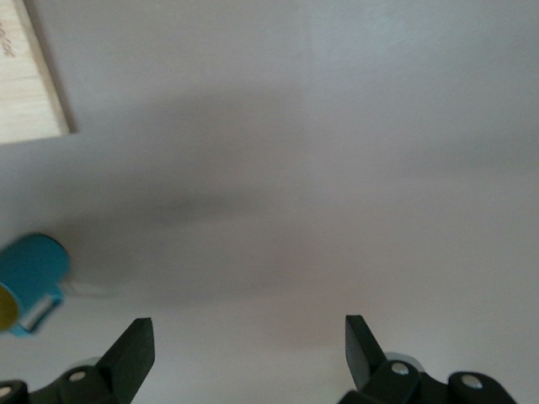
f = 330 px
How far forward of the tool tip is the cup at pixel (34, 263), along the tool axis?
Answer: 22.5 cm
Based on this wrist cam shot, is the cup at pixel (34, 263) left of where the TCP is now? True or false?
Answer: True
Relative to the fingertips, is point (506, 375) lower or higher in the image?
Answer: Lower
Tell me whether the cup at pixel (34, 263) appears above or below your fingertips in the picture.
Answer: Above
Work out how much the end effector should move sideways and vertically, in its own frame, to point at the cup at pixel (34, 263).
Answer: 27.3 cm to the left and 3.8 cm down
